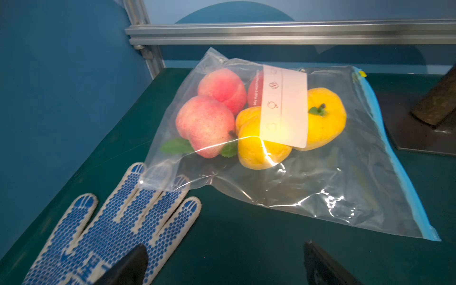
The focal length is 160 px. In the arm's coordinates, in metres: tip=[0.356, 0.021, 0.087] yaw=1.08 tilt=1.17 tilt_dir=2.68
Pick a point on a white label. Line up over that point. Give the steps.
White label: at (283, 106)
Spot straight below the gripper: (229, 265)
Offset right in the picture ≈ 0.060 m
Offset up in the picture ≈ 0.118 m
Picture right, in the arm's axes = (cos(yaw), sin(yaw)) = (cos(1.08), sin(1.08)) = (0.471, 0.882)
Picture up, in the arm's axes = (-sin(yaw), cos(yaw)) = (-0.882, 0.471)
Move = offset right × picture right + offset up × picture up = 0.060 × (0.471, 0.882) + 0.118 × (-0.882, 0.471) = (-0.076, 0.108) m
New position = tip + move = (0.356, 0.021) + (-0.076, 0.108) = (0.280, 0.129) m
Distance to move = √((-0.076)² + 0.108²) = 0.132 m
Lined up already (within 0.02 m)? 0.132 ≥ 0.02, so no
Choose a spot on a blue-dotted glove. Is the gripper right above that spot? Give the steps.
Blue-dotted glove: at (118, 221)
Spot straight below the gripper: (229, 265)
Offset right in the picture ≈ -0.128 m
Offset up in the picture ≈ 0.040 m
Picture right, in the arm's axes = (cos(yaw), sin(yaw)) = (cos(1.08), sin(1.08)) = (0.471, 0.882)
Picture up, in the arm's axes = (-sin(yaw), cos(yaw)) = (-0.882, 0.471)
Move = offset right × picture right + offset up × picture up = -0.128 × (0.471, 0.882) + 0.040 × (-0.882, 0.471) = (-0.096, -0.094) m
New position = tip + move = (0.356, 0.021) + (-0.096, -0.094) = (0.260, -0.073) m
Distance to move = √((-0.096)² + (-0.094)²) = 0.134 m
Lined up (within 0.02 m)? 0.134 ≥ 0.02, so no
